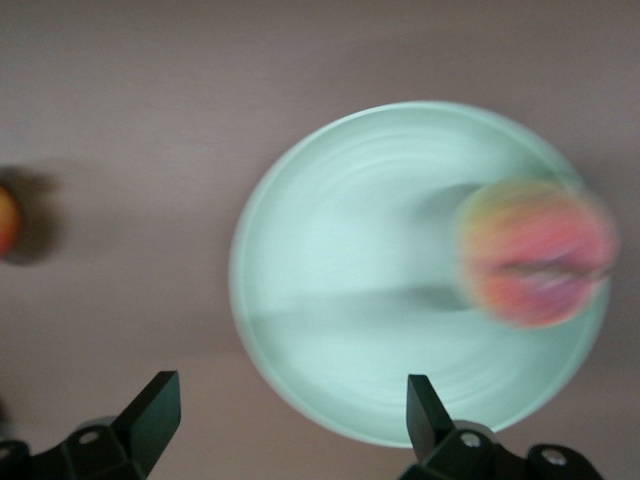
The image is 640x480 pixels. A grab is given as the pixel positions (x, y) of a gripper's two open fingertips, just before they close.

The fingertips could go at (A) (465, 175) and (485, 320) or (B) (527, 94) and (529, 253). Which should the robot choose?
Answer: A

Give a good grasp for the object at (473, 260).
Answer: [[466, 306], [563, 178]]

